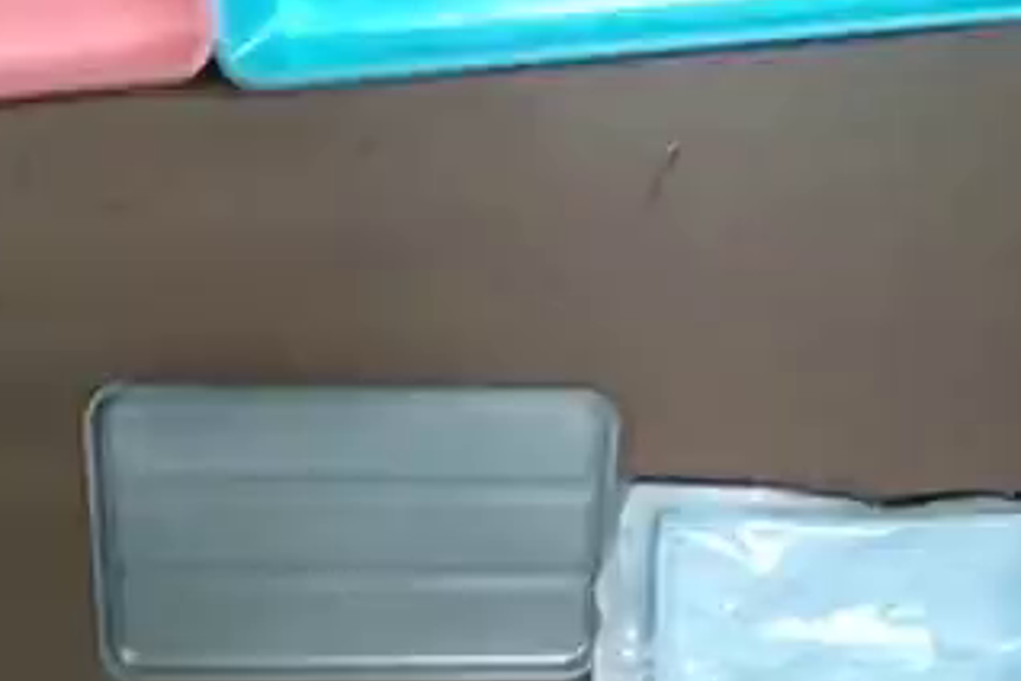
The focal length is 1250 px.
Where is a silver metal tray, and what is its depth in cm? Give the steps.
Position in the image: (306, 534)
Endpoints: (94, 533), (605, 533)
Size in the image = 605 - 94 = 511 px
Actual size ≈ 23.5 cm
Distance = focal length × actual size / size in the image = 1250 × 23.5 / 511 = 57.5 cm
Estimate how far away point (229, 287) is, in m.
0.540
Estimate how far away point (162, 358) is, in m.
0.549
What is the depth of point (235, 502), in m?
0.568
